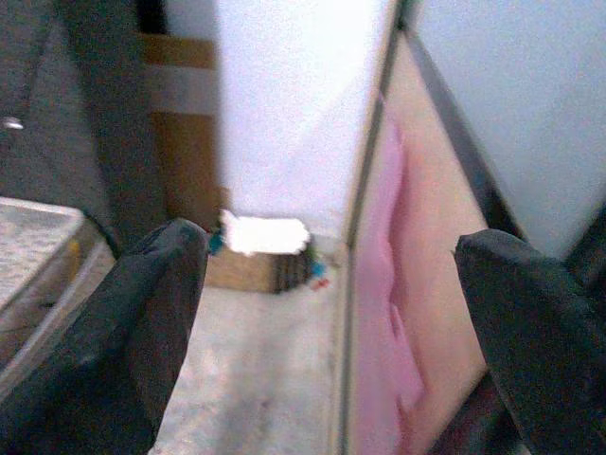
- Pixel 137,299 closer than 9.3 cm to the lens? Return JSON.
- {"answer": true}
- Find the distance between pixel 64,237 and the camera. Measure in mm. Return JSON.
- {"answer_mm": 643}
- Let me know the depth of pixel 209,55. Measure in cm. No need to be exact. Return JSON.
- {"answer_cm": 93}
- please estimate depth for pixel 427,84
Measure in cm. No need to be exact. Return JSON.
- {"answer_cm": 46}
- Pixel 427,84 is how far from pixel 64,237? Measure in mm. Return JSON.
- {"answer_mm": 604}
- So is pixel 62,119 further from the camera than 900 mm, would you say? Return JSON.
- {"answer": false}
